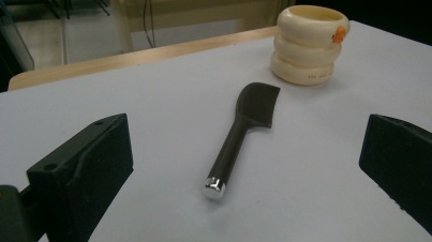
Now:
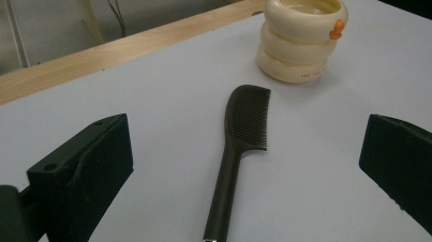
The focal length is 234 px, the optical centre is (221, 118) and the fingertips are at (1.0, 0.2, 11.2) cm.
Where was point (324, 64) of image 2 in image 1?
[330, 69]
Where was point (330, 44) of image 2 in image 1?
[334, 49]
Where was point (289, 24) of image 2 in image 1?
[298, 29]
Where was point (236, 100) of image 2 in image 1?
[248, 90]
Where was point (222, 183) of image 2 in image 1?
[228, 141]
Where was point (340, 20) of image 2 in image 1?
[341, 27]
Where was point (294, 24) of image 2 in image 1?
[302, 29]
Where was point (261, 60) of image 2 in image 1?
[273, 66]
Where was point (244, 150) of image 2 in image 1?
[251, 126]
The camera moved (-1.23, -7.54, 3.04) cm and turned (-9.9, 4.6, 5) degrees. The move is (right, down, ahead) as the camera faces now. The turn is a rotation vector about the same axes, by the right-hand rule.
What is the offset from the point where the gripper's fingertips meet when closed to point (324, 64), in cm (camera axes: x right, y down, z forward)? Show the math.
Match in image 1: (330, 69)
Lens distortion: small
Without the rotation = (330, 69) rotated by (9.9, -4.6, -5) degrees = (307, 18)
Shift in y = 18 - 64 = -46 px
Pixels from centre = 18 - 118 = -100 px
Depth = (focal length * move down - pixels from centre * move ahead) / shift = (234 * (-7.54) - (-100) * 3.04) / (-46) = (-1764.36 - (-304)) / (-46) = -1460.36 / (-46) = 31.7 cm
Right of the camera = (x - centre x) * depth / focal length = (324 - 221) * 31.7 / 234 = 14.0 cm
Down from the camera = (y - centre y) * depth / focal length = (64 - 118) * 31.7 / 234 = -7.3 cm
Offset = (right, down, depth) - fingertips = (14.0, -7.3, 31.7) - (1.0, 0.2, 11.2) = (13.0, -7.5, 20.5) cm
Between the fingers? no
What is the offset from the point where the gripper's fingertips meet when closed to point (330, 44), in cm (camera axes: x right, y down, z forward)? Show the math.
Match in image 1: (334, 49)
Lens distortion: small
Without the rotation = (334, 49) rotated by (9.9, -4.6, -5) degrees = (310, -4)
Shift in y = -4 - 44 = -48 px
Pixels from centre = -4 - 118 = -122 px
Depth = (focal length * move down - pixels from centre * move ahead) / shift = (234 * (-7.54) - (-122) * 3.04) / (-48) = (-1764.36 - (-370.88)) / (-48) = -1393.48 / (-48) = 29.0 cm
Right of the camera ≈ 13.7 cm
Down from the camera ≈ -9.2 cm
Offset = (right, down, depth) - fingertips = (13.7, -9.2, 29.0) - (1.0, 0.2, 11.2) = (12.7, -9.4, 17.8) cm
Between the fingers? no
